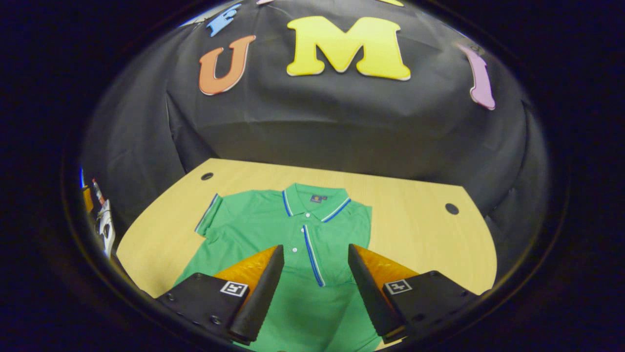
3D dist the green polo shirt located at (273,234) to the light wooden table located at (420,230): 34.0 centimetres
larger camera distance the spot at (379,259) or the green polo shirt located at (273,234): the green polo shirt located at (273,234)
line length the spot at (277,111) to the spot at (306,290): 52.2 centimetres
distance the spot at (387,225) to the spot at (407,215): 7.8 centimetres
